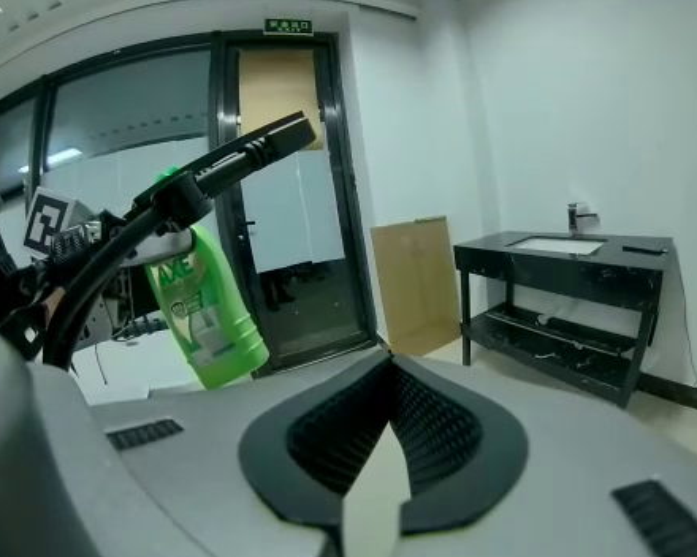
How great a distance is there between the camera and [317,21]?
1189mm

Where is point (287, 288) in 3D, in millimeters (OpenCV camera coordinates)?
(-432, 77, 1727)

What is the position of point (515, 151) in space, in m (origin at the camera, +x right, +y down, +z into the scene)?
(0.989, -0.749, 1.075)

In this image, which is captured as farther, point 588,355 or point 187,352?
point 588,355

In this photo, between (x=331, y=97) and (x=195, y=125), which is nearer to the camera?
(x=195, y=125)

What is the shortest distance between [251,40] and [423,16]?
1.34 m

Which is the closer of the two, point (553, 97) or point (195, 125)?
point (553, 97)

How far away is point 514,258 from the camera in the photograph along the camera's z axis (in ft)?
2.81

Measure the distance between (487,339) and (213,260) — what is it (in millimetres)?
1316

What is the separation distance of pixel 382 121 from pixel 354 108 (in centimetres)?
22.6

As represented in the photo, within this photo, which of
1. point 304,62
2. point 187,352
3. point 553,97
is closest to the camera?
point 187,352

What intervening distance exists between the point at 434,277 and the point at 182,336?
5.190ft

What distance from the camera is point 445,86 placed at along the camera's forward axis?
1.19 metres

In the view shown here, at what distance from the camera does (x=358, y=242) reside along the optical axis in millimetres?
1782

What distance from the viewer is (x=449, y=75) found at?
3.715 feet

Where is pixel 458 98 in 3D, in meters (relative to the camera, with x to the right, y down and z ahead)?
(0.670, -1.139, 1.144)

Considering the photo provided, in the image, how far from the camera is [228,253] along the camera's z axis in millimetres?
1546

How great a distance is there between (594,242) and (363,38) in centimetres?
189.3

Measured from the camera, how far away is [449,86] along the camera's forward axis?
1168 mm

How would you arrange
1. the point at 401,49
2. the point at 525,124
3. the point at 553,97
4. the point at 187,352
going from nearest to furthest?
the point at 187,352, the point at 553,97, the point at 525,124, the point at 401,49

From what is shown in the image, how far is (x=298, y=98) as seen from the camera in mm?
1439

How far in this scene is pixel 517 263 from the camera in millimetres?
848

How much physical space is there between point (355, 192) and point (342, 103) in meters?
0.69
